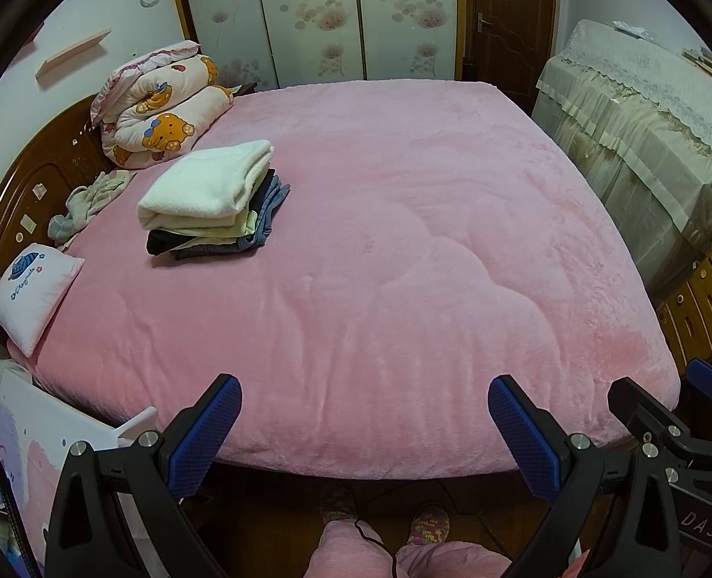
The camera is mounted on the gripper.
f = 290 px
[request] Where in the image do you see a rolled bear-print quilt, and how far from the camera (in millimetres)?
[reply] (168, 109), 903 mm
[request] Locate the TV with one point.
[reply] This photo doesn't show any TV.
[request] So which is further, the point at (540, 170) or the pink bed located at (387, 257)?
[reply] The point at (540, 170).
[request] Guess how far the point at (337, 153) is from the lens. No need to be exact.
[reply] 813 mm.
